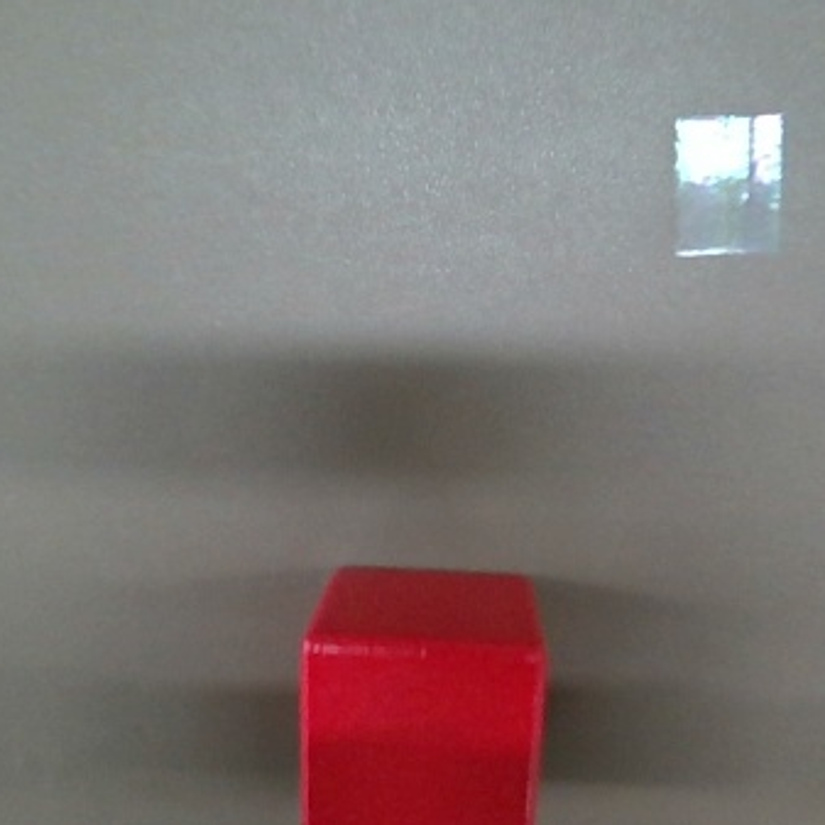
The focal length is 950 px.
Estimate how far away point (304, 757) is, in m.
0.20
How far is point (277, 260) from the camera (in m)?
0.22
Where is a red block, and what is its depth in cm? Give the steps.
Pixel: (424, 664)
Endpoints: (302, 707), (542, 717)
Apparent size = sqrt((542 - 302)^2 + (717 - 707)^2) = 240 px
True size: about 4.9 cm
Distance from the camera = focal length * true size / apparent size = 950 * 4.9 / 240 = 19.4 cm
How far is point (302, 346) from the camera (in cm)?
22.1
